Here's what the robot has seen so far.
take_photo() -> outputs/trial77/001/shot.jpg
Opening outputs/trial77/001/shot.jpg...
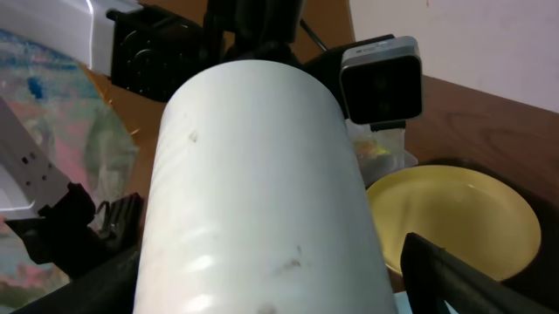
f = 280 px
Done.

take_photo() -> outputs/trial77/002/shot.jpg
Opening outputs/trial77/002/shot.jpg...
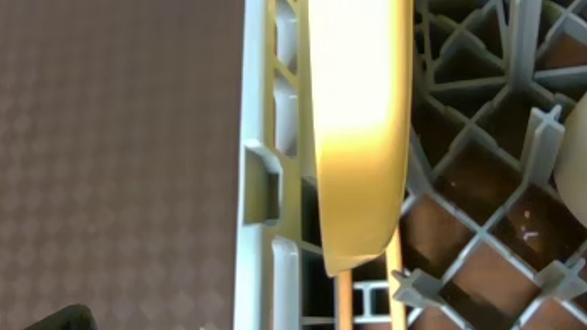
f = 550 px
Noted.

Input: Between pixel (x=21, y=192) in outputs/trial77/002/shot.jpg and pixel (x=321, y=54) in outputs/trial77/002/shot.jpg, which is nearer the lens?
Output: pixel (x=321, y=54) in outputs/trial77/002/shot.jpg
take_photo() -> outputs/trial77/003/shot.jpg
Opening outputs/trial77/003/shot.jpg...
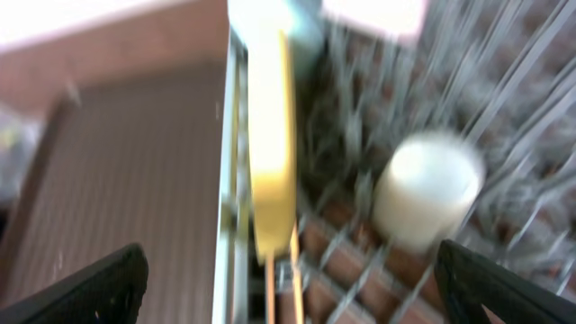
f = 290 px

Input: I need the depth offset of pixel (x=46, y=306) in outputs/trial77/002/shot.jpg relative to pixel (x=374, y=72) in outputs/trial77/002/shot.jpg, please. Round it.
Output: 23 centimeters
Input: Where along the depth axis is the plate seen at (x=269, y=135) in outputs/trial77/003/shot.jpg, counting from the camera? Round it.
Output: 14 centimeters
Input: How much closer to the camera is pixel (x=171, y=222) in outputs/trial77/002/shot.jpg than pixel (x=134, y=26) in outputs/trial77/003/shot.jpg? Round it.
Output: 20 centimeters
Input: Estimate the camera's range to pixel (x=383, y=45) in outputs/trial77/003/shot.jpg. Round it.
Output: 36 centimeters
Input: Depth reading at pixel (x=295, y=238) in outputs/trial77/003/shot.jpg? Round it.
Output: 29 centimeters
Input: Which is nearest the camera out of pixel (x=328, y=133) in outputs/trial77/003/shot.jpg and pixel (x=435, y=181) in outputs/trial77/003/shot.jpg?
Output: pixel (x=435, y=181) in outputs/trial77/003/shot.jpg
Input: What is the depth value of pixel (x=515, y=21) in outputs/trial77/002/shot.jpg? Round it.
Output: 21 centimeters
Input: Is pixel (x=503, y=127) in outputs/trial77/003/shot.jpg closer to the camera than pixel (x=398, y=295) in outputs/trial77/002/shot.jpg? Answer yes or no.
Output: no
